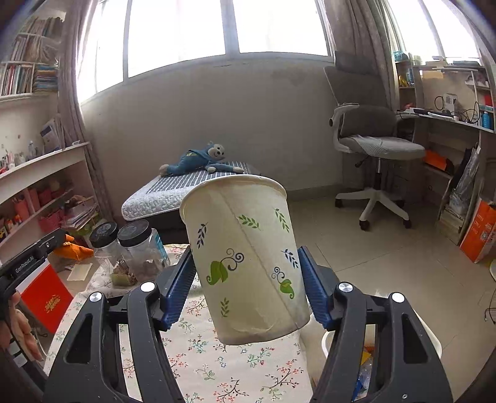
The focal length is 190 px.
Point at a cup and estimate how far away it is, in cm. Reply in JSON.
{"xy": [236, 219], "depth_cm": 8.8}
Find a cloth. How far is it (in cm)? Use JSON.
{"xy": [209, 364], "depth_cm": 24.2}
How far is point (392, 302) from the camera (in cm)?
5.6
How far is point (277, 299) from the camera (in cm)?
7.7
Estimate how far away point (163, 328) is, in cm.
6.0
